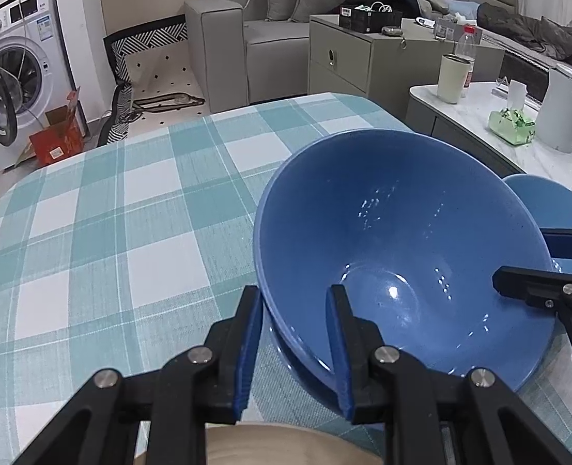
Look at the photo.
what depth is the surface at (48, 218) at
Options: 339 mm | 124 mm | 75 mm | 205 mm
339 mm

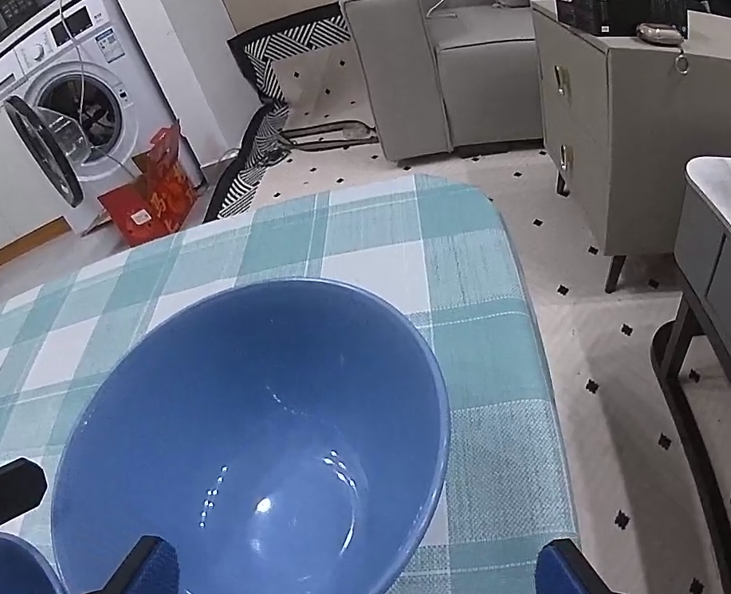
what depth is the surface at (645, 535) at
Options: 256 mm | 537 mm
537 mm

